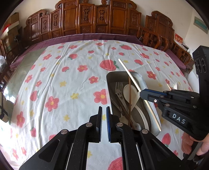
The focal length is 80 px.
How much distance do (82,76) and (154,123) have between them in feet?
0.957

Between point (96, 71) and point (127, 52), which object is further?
point (127, 52)

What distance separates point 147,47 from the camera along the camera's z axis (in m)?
0.530

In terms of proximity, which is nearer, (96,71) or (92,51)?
(96,71)

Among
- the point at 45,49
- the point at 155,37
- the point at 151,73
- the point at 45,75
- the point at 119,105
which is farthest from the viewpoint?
the point at 155,37

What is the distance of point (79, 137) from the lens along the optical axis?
0.060 meters

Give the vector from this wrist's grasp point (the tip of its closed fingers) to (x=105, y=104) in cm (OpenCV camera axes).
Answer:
(0.4, 1.2, 10.7)

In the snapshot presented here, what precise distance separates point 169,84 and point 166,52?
36.01 inches

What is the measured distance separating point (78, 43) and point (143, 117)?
21.81 inches

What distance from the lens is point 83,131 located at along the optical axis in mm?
68

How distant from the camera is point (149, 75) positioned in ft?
1.092

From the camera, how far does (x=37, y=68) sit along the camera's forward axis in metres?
0.317

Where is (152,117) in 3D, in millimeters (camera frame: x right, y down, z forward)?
(138, 82, 188)

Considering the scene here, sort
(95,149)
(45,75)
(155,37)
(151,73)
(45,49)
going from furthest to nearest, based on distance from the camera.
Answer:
(155,37), (45,49), (151,73), (45,75), (95,149)

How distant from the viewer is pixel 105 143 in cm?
17.3

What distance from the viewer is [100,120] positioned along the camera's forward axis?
3.56 inches

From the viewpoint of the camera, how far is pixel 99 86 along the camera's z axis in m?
0.275

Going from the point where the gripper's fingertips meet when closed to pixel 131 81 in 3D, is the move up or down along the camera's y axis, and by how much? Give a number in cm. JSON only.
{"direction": "up", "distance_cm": 6.1}

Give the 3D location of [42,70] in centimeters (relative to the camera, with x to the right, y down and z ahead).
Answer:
(-31.0, -9.2, 30.6)

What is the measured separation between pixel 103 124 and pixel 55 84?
22.2 centimetres

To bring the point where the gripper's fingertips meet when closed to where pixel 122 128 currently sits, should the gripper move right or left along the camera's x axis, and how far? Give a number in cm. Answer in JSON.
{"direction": "right", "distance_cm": 1.8}

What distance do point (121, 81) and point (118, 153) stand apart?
0.730 ft

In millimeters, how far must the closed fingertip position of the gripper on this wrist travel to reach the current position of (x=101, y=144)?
114

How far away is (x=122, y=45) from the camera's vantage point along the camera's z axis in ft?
1.591

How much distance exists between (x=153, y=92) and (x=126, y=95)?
108 mm

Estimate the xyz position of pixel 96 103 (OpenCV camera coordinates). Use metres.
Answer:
(-0.023, 0.043, 0.238)
